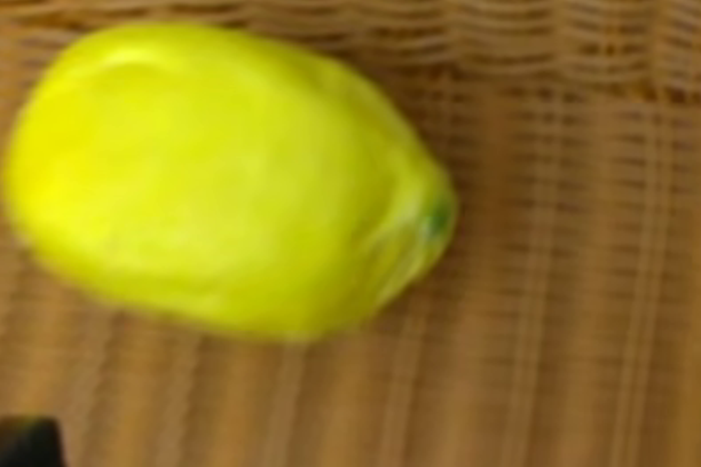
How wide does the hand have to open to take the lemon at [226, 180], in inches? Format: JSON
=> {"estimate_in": 2.2}
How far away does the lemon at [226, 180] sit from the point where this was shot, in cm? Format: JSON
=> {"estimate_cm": 19.3}
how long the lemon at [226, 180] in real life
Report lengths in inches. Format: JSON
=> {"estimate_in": 3.3}
